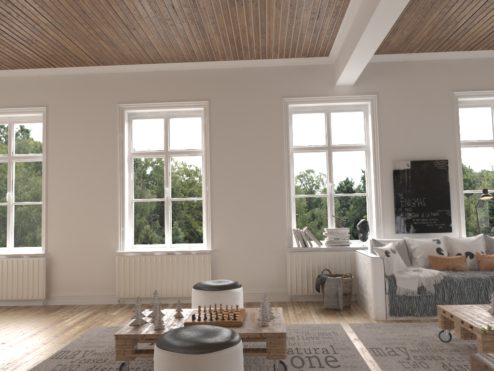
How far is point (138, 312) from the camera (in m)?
3.184
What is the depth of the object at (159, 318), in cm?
310.3
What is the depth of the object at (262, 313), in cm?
312.0
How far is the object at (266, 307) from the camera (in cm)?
329.6
